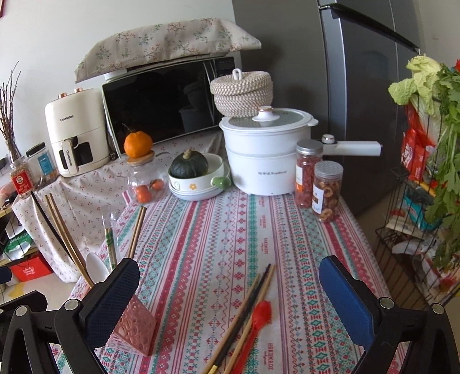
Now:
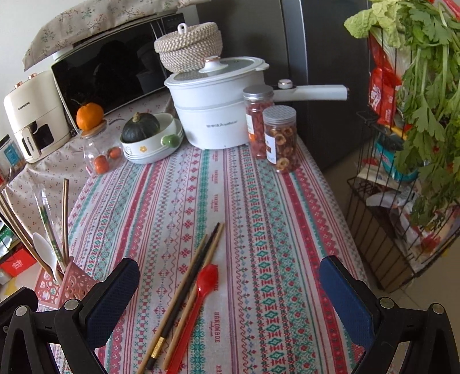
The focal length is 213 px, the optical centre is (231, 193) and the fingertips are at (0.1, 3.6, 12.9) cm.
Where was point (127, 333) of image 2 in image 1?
[174, 361]
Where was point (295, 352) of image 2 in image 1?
out of view
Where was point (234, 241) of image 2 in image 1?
[285, 281]
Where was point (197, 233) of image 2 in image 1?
[249, 272]
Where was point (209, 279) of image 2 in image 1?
[263, 314]
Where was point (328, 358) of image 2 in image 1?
out of view
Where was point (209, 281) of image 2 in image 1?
[263, 315]
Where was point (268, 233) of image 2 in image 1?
[315, 275]
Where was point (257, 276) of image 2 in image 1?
[307, 312]
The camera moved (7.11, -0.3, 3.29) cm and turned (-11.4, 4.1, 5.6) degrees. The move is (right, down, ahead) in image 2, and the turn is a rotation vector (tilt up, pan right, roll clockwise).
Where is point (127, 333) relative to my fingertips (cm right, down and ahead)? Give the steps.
In image 1: (174, 361)
Lens distortion: too large to triangulate
Depth ≈ 22.6 cm
Right of the camera ≈ -14.7 cm
Down from the camera ≈ 19.8 cm
From the fingertips = (right, down, depth) - fingertips = (-14.7, 19.8, 22.6) - (0.1, 3.6, 12.9) = (-14.8, 16.2, 9.7) cm
If I closed now, would that point be between the fingertips? no
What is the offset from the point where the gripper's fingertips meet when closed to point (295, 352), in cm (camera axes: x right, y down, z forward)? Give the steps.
In image 1: out of view, so can't triangulate
Depth ≈ 18.2 cm
Right of the camera ≈ 7.2 cm
Down from the camera ≈ 17.8 cm
From the fingertips = (right, down, depth) - fingertips = (7.2, 17.8, 18.2) - (0.1, 3.6, 12.9) = (7.1, 14.2, 5.3) cm
If I closed now, would that point be between the fingertips? no
